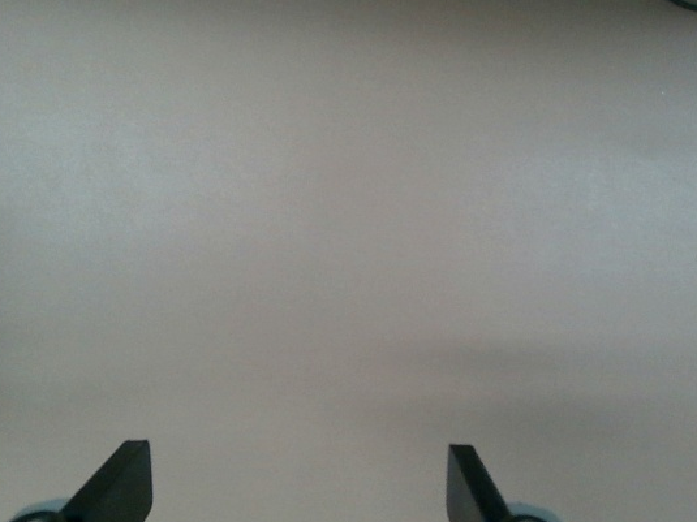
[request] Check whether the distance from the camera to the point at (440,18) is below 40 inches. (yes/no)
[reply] yes
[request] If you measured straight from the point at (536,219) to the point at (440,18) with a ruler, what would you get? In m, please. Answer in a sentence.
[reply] The direct distance between the point at (536,219) and the point at (440,18) works out to 0.232 meters.
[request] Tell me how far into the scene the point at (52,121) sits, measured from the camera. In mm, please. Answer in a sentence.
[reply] From the viewpoint of this photo, the point at (52,121) is 509 millimeters away.
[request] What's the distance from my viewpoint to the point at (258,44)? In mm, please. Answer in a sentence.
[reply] In this image, the depth of the point at (258,44) is roughly 519 millimeters.
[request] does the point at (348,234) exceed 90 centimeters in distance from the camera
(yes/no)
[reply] no
